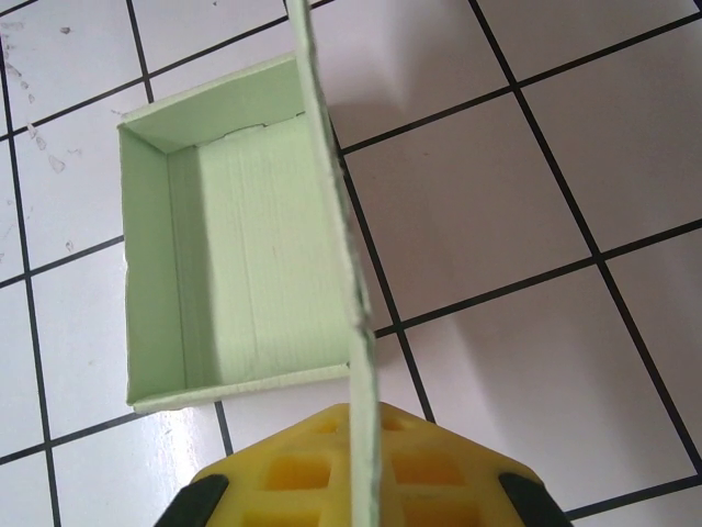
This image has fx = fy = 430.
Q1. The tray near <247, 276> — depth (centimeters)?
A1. 22.9 cm

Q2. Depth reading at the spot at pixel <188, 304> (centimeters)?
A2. 23.3 cm

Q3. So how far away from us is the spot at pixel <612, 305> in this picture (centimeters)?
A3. 19.9 cm

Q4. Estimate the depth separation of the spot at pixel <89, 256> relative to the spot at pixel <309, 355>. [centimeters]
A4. 3.6 cm

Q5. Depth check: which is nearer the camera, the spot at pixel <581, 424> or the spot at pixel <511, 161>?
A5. the spot at pixel <581, 424>

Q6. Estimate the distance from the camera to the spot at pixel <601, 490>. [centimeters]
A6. 18.4 cm

